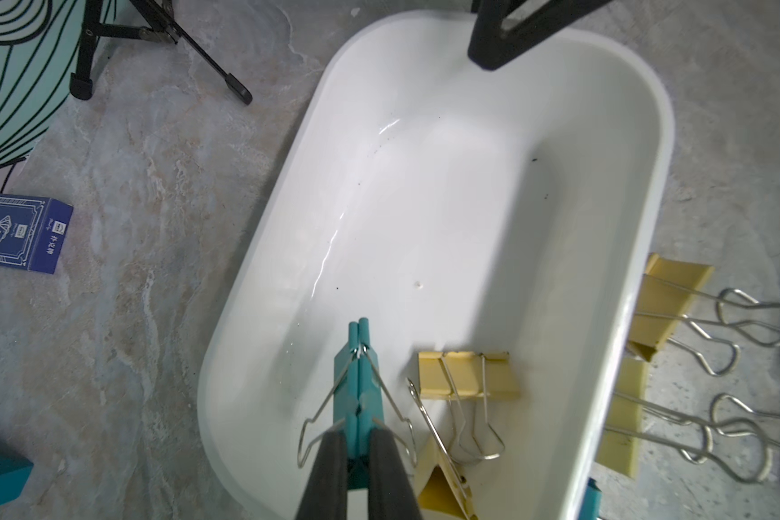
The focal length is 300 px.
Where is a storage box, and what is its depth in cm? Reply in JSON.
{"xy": [397, 187], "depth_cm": 21.2}
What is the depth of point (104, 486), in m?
0.22
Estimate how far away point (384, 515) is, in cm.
6.3
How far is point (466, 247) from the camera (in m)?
0.20
